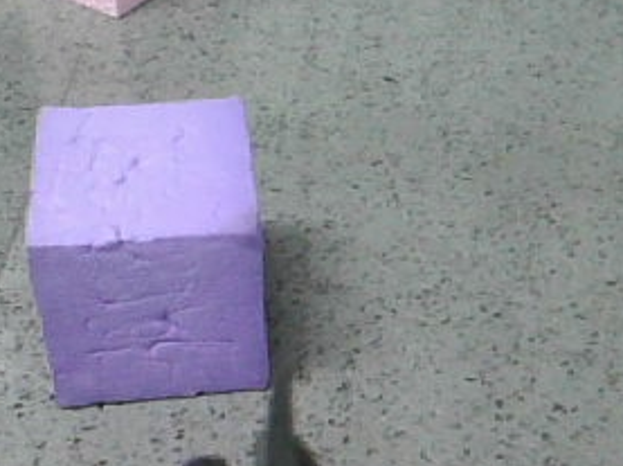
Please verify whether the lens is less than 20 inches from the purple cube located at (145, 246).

yes

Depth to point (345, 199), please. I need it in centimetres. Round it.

37 centimetres

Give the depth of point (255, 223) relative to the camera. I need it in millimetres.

271 millimetres

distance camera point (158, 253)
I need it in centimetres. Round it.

27 centimetres

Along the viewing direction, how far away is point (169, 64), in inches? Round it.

17 inches

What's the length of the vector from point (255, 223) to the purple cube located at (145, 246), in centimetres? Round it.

3 centimetres

